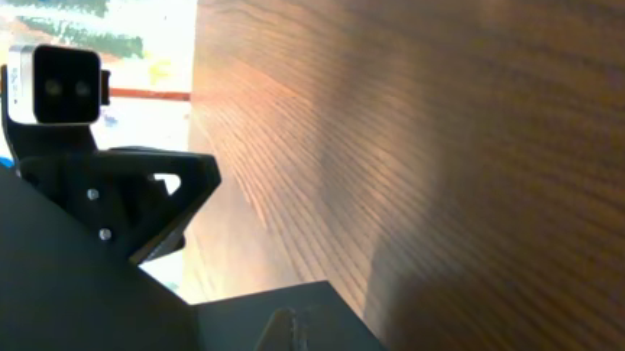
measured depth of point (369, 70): 28cm
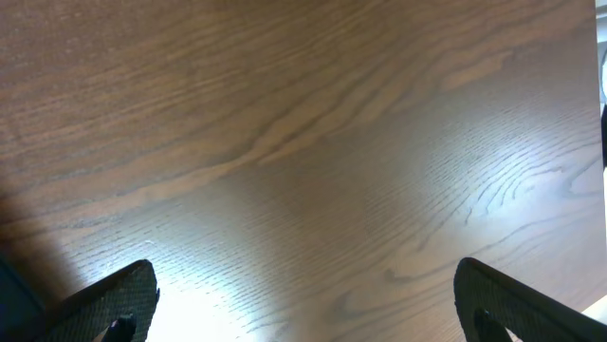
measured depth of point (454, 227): 40cm
